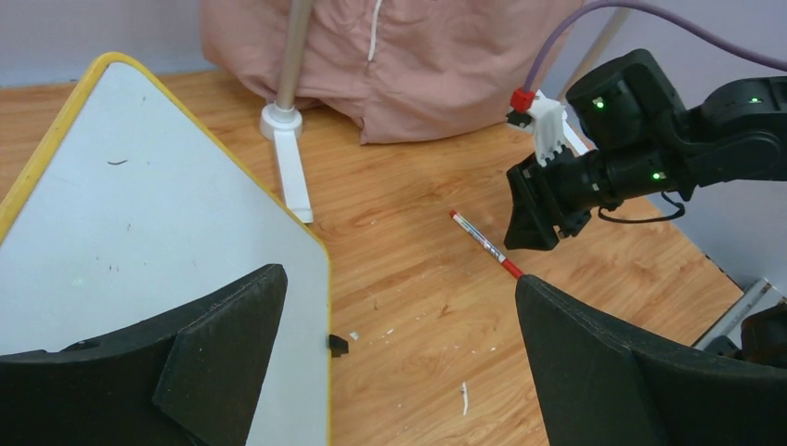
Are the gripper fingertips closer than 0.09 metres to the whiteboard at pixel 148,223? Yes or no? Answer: no
